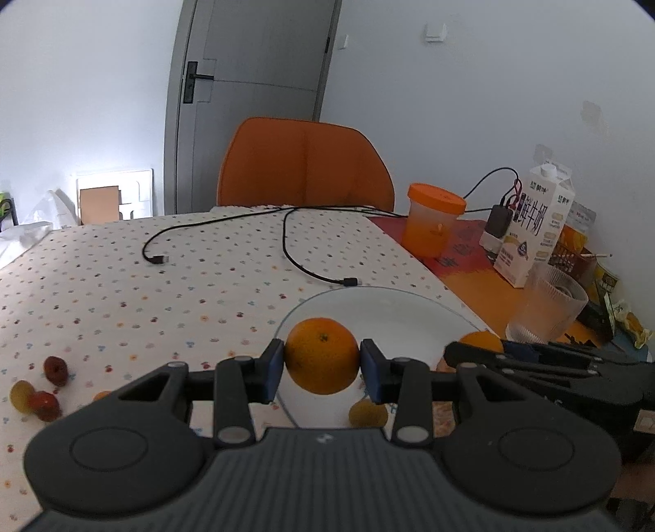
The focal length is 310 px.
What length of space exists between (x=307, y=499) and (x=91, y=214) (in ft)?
5.86

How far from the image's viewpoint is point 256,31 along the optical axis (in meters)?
1.21

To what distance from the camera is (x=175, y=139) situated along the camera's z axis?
1.35 meters

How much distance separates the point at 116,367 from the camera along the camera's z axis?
0.665 feet

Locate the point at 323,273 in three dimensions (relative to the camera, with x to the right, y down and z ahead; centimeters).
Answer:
(-0.1, 0.0, 38.9)

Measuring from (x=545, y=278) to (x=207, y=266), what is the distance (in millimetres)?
430

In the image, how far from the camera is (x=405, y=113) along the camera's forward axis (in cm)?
106.7

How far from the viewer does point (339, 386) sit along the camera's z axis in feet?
0.44

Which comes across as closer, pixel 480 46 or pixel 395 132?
pixel 480 46

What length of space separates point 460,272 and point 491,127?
60.8 cm

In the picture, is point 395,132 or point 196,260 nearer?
point 196,260

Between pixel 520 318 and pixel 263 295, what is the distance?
0.31 metres

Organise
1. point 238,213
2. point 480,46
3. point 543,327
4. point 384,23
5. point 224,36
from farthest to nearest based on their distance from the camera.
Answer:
point 224,36
point 384,23
point 480,46
point 238,213
point 543,327

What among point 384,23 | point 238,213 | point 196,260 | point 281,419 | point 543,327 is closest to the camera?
point 281,419

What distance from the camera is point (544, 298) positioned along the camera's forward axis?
27.5 centimetres

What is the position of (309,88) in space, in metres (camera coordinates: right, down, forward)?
(-0.089, -1.070, 1.528)

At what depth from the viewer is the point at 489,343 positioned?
0.19 m

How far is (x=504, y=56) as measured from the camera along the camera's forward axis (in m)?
0.63

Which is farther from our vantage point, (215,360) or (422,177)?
(422,177)

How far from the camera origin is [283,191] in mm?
735

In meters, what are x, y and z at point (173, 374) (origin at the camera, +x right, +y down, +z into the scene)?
(-0.048, 0.032, 0.085)

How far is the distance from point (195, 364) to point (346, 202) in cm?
66.5

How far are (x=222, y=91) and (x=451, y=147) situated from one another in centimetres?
117.7
